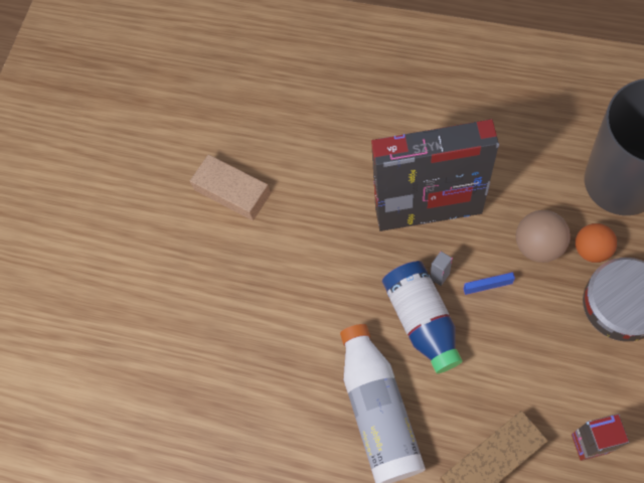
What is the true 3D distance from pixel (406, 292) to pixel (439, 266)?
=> 4.5 centimeters.
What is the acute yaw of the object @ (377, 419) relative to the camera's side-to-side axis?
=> 74 deg.
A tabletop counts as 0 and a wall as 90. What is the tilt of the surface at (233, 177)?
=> 0 deg.
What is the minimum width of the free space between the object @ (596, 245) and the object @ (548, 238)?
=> 0.8 centimeters.
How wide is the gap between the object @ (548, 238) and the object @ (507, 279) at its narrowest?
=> 2.3 centimeters.
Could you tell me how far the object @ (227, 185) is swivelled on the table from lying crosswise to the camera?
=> 31 deg.
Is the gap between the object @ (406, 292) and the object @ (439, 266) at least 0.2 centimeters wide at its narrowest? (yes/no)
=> Yes.
